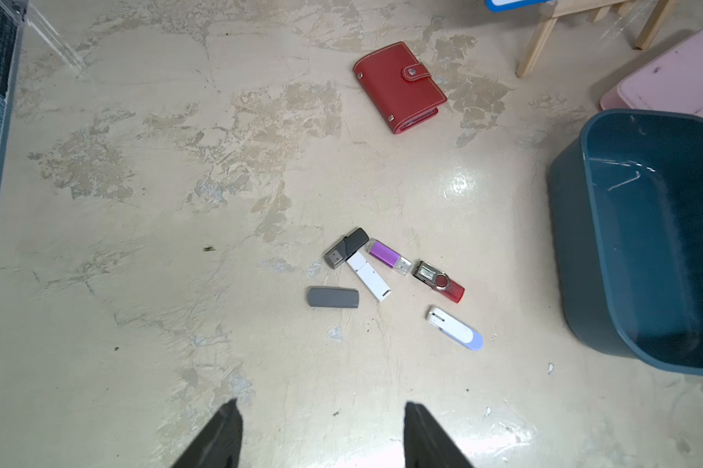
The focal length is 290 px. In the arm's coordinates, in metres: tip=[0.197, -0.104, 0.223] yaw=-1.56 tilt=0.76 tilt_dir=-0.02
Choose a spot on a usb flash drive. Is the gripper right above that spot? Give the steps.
Usb flash drive: pixel (438, 317)
Where the gripper would land: (322, 370)
Error right in the picture ≈ 0.124 m
Error up in the picture ≈ 0.049 m
Picture right, in the arm's axes = (cos(yaw), sin(yaw)) = (cos(-1.56), sin(-1.56)) = (0.011, -1.000)
Picture up, in the arm's axes = (-sin(yaw), cos(yaw)) = (1.000, 0.011)
Move = error right × picture right + error up × picture up = 0.124 × (0.011, -1.000) + 0.049 × (1.000, 0.011) = (0.050, -0.123) m
Target = tip + move = (0.197, -0.104) + (0.050, -0.123) = (0.247, -0.227) m
Distance to move = √(0.050² + (-0.123)²) = 0.133 m
Lined up (within 0.02 m)? 0.133 ≥ 0.02, so no
